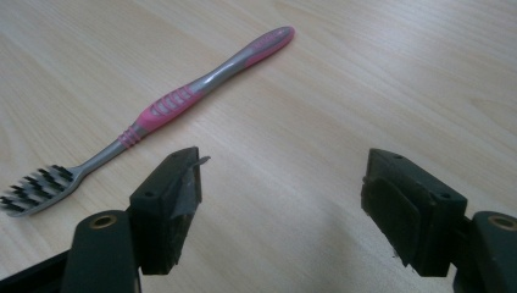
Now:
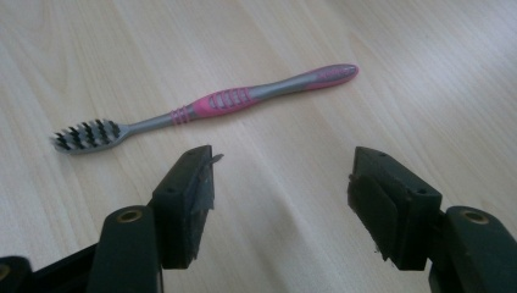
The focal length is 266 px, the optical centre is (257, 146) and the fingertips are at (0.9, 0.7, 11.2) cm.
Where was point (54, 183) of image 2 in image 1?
[19, 251]
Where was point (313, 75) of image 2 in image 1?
[249, 48]
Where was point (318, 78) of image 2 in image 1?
[255, 50]
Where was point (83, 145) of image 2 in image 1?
[35, 200]
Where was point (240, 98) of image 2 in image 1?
[182, 96]
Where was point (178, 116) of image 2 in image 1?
[127, 138]
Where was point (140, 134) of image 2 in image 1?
[97, 170]
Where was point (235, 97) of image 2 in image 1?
[177, 97]
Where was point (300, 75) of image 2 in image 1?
[236, 54]
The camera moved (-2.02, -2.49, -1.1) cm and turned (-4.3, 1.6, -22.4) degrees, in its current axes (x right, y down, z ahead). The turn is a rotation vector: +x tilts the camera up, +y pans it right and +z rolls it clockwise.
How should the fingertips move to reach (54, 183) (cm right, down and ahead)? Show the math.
Same point in image 1: (19, 251)
Lens distortion: small
Without the rotation = (19, 251) rotated by (4.3, -1.6, 22.4) degrees = (-10, 131)
Disparity in x = -10 - 54 = -64 px
Pixels from centre = -10 - 257 = -267 px
Depth = (focal length * move right - pixels from centre * move ahead) / disparity = (266 * (-2.02) - (-267) * (-1.1)) / (-64) = (-537.32 - 293.7) / (-64) = -831.02 / (-64) = 13.0 cm
Right of the camera: about -10.1 cm
Down from the camera: about 1.8 cm
Offset = (right, down, depth) - fingertips = (-10.1, 1.8, 13.0) - (0.9, 0.7, 11.2) = (-11.0, 1.1, 1.8) cm
Would closing now pinch that exact spot? no
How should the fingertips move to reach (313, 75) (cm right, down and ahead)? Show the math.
Same point in image 1: (249, 48)
Lens distortion: small
Without the rotation = (249, 48) rotated by (4.3, -1.6, 22.4) degrees = (284, 28)
Disparity in y = 28 - 75 = -47 px
Pixels from centre = 28 - 146 = -118 px
Depth = (focal length * move down - pixels from centre * move ahead) / disparity = (266 * (-2.49) - (-118) * (-1.1)) / (-47) = (-662.34 - 129.8) / (-47) = -792.14 / (-47) = 16.9 cm
Right of the camera = (x - centre x) * depth / focal length = (313 - 257) * 16.9 / 266 = 3.6 cm
Down from the camera = (y - centre y) * depth / focal length = (75 - 146) * 16.9 / 266 = -4.5 cm
Offset = (right, down, depth) - fingertips = (3.6, -4.5, 16.9) - (0.9, 0.7, 11.2) = (2.7, -5.2, 5.7) cm
Would closing now pinch that exact spot? no
